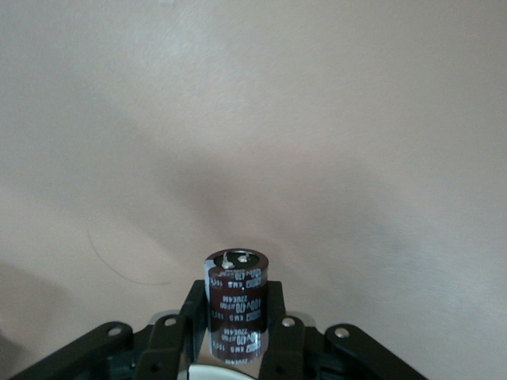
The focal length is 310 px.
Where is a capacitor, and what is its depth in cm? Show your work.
Location: (236, 271)
Edge pixels: (236, 248), (236, 363)
Size in pixels = 363 - 248 = 115 px
Actual size ~ 5.1 cm
Distance = focal length * actual size / size in pixels = 310 * 5.1 / 115 = 13.7 cm
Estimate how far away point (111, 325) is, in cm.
11.0
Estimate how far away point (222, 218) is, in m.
0.200
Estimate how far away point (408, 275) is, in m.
0.204
